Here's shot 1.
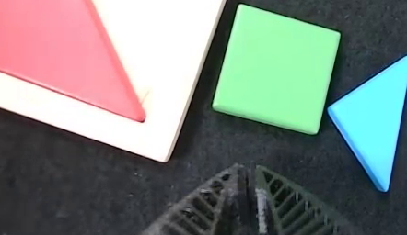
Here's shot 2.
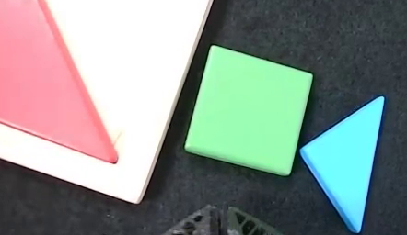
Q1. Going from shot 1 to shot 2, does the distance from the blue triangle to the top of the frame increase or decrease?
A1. increase

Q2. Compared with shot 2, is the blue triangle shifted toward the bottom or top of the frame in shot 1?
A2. top

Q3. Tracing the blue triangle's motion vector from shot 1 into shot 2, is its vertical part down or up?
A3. down

